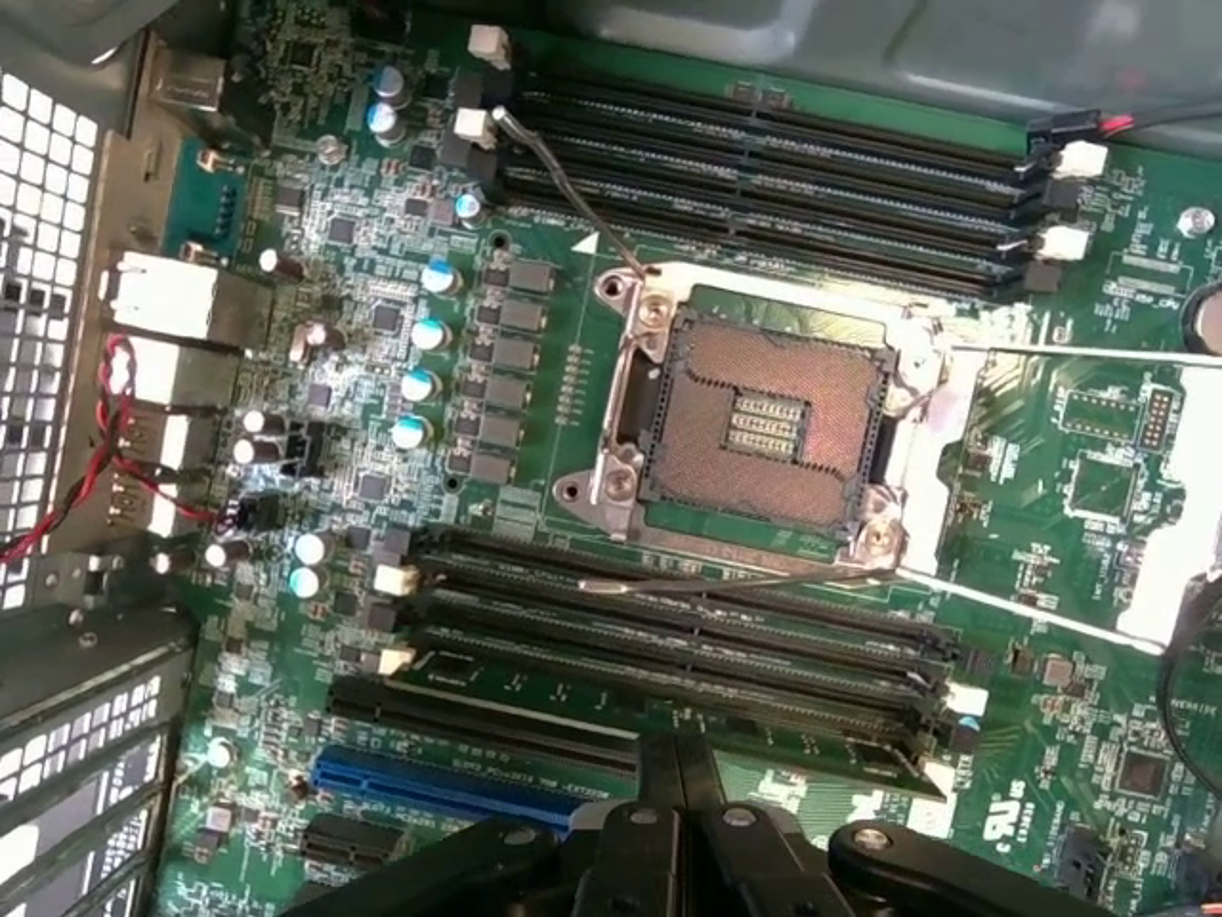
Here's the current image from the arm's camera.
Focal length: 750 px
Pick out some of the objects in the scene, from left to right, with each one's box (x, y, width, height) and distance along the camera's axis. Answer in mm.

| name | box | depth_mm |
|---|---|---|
| red and black cable | [0, 334, 214, 230] | 187 |
| green computer motherboard | [155, 0, 1067, 915] | 201 |
| red and black cable | [1100, 99, 122, 39] | 184 |

